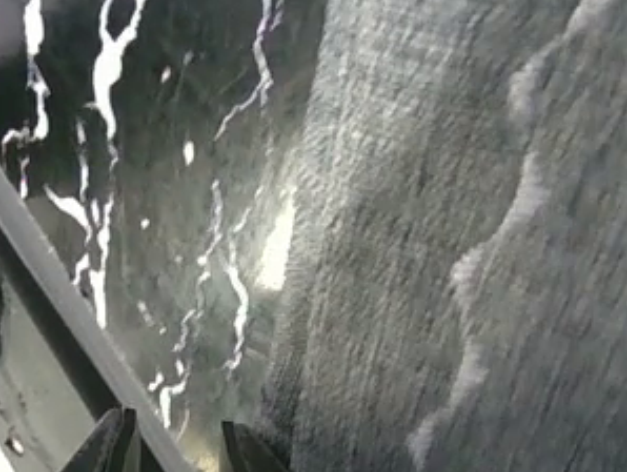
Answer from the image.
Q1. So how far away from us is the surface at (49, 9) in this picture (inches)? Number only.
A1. 7.4

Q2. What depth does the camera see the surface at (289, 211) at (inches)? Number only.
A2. 5.6

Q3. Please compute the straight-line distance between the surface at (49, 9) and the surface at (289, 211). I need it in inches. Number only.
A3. 3.4

